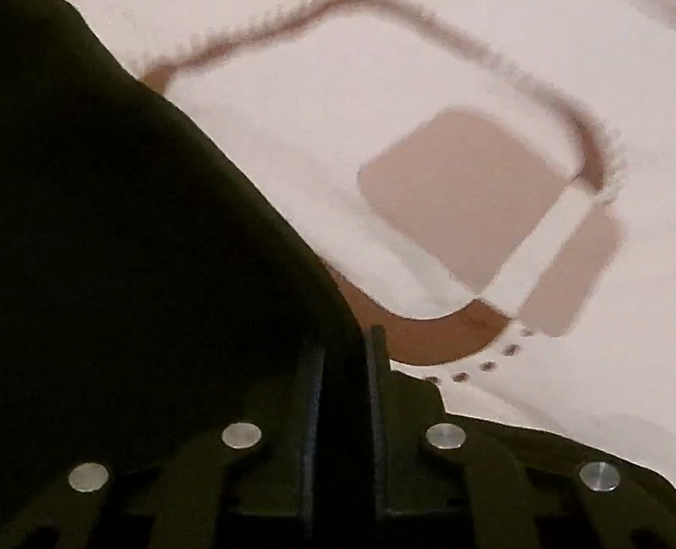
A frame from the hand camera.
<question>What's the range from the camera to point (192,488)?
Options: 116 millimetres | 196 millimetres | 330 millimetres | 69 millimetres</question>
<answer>69 millimetres</answer>
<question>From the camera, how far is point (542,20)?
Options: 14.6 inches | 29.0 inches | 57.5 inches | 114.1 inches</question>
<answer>14.6 inches</answer>
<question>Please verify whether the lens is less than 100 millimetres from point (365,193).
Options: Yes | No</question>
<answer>No</answer>
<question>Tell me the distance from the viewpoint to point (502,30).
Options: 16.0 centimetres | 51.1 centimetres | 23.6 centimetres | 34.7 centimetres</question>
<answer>34.7 centimetres</answer>
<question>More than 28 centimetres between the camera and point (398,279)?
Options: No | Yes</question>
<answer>No</answer>
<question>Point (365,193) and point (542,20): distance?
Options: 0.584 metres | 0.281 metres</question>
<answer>0.281 metres</answer>
